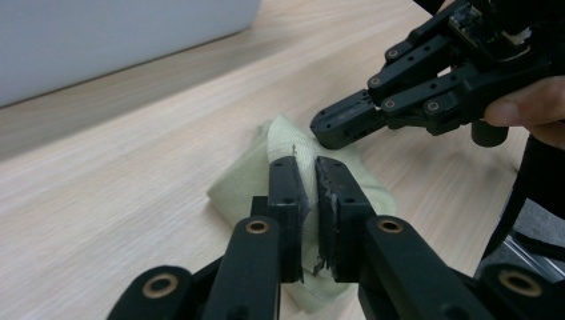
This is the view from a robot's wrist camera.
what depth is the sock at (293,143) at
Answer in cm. 11.9 cm
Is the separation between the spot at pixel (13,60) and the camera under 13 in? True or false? True
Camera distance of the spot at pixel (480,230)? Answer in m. 0.210 m
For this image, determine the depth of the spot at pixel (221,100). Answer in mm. 200 mm
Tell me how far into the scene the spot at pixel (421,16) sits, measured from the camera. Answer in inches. 15.3 in
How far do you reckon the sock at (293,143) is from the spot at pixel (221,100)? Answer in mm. 99 mm
